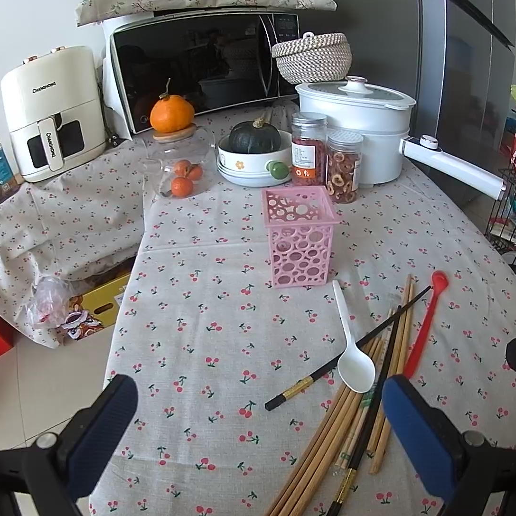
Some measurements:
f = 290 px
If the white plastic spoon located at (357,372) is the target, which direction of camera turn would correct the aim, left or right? right
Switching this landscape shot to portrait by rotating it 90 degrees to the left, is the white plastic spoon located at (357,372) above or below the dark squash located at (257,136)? above
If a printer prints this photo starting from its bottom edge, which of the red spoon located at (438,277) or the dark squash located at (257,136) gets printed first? the red spoon
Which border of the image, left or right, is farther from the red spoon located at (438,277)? left
